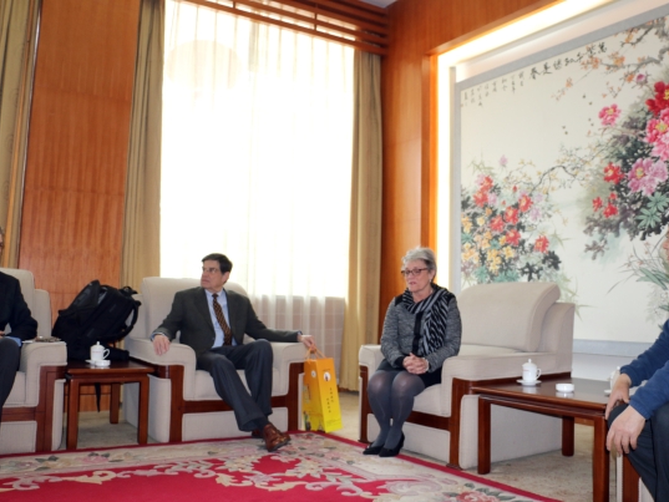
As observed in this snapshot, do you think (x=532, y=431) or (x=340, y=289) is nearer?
(x=532, y=431)

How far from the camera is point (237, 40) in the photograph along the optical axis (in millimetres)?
5525

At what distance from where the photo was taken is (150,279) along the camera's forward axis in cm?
419

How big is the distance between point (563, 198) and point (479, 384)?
6.47 feet

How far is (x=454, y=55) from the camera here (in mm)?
5715

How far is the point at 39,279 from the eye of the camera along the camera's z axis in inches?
173

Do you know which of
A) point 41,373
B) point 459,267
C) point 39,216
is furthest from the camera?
point 459,267

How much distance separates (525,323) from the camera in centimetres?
360

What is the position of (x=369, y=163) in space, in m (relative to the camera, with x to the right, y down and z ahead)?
(0.33, -0.82, 6.08)

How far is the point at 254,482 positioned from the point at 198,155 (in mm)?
3182

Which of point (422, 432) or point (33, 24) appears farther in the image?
point (33, 24)

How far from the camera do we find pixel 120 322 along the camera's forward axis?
394 cm

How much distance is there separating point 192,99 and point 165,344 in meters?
2.50

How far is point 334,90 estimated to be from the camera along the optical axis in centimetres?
603

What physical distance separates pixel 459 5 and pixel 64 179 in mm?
3439

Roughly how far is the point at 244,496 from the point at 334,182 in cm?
380

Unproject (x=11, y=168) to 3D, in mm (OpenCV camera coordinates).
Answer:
(-2194, -560, 4480)

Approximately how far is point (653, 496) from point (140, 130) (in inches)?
166

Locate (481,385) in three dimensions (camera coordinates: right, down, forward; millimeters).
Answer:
(711, 650, 3100)

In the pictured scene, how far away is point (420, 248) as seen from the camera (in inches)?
142

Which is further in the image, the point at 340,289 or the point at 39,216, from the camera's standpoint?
the point at 340,289

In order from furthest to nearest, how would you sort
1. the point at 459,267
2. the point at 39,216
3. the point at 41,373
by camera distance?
the point at 459,267 → the point at 39,216 → the point at 41,373

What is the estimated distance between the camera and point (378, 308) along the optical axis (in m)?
6.04
